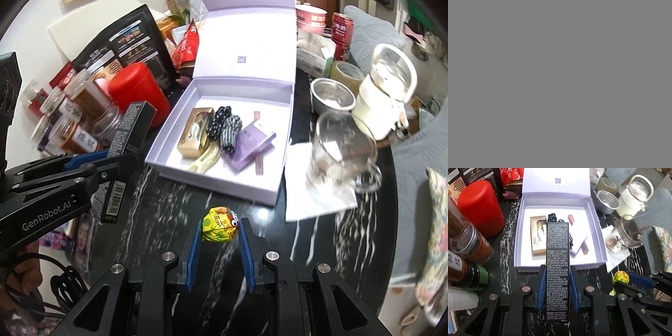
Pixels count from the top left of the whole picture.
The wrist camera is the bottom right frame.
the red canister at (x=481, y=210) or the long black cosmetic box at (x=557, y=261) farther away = red canister
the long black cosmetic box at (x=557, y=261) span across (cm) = 2.4
